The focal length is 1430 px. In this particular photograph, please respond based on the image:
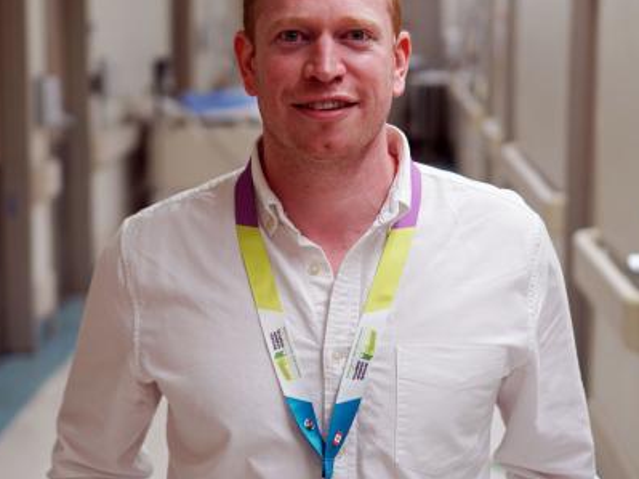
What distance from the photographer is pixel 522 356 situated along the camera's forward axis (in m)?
1.91

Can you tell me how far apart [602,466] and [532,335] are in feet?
9.34

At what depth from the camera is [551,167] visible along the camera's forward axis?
6.20 meters

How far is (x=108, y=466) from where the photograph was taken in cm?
201

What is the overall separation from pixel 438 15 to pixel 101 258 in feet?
58.3

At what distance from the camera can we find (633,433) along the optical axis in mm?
4357

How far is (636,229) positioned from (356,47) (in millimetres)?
2539

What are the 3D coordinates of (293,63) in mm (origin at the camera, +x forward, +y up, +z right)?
(1813, 224, -33)

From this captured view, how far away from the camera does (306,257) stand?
1.91 metres

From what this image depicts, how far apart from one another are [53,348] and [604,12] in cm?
368

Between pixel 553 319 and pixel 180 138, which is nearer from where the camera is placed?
pixel 553 319

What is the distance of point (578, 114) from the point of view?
5500mm

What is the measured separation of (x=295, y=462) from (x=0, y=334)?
5.61m

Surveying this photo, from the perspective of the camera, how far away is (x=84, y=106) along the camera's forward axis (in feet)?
28.2

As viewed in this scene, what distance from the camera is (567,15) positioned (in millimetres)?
5644

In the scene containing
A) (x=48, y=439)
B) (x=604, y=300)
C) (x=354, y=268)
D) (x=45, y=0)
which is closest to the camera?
(x=354, y=268)

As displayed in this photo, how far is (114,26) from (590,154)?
4918mm

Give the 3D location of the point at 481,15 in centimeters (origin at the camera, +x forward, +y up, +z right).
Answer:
(1127, 177, 128)

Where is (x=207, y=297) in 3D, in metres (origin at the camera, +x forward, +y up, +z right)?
(1.90, -0.08, -0.15)

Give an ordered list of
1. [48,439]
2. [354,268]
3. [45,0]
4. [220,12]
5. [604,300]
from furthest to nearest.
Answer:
[220,12] > [45,0] > [48,439] > [604,300] > [354,268]

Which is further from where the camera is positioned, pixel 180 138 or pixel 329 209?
pixel 180 138

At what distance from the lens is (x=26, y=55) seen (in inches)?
277

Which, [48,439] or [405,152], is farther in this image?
[48,439]
